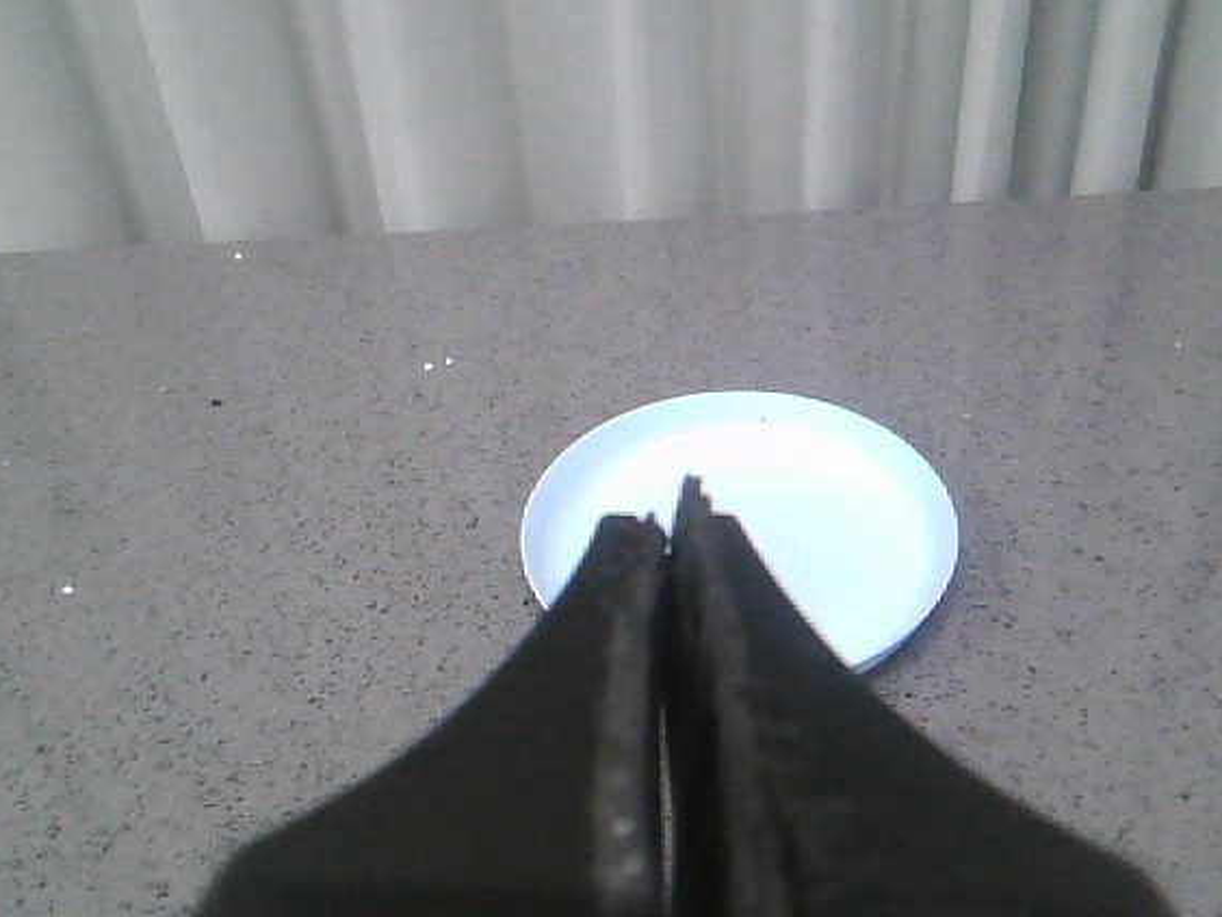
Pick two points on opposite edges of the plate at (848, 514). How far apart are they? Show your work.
Real size ≈ 18.5 cm
Edges: (543, 474), (955, 558)
Apparent size = sqrt((955 - 543)^2 + (558 - 474)^2) = 420 px
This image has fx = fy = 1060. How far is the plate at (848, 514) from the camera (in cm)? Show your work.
Distance = focal length * real size / apparent size = 1060 * 18.5 / 420 = 46.7 cm
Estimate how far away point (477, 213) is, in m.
0.771
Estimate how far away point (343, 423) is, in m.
0.567
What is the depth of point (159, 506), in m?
0.517
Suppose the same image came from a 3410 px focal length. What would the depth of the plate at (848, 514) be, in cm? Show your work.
Distance = focal length * real size / apparent size = 3410 * 18.5 / 420 = 150.2 cm
